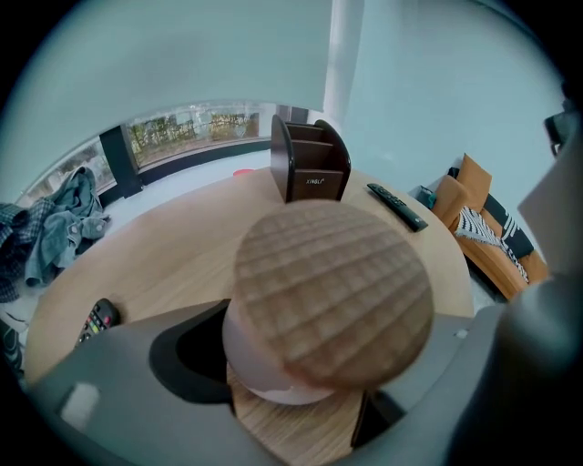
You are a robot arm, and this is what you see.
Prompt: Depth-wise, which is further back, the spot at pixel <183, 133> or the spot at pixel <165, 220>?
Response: The spot at pixel <183, 133>, by depth.

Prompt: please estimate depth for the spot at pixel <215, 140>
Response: Close to 56.0cm.

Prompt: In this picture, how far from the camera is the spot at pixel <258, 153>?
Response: Its depth is about 64.5cm.

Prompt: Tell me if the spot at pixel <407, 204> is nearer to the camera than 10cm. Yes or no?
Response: No

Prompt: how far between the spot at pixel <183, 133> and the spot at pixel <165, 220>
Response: Approximately 58.9cm.

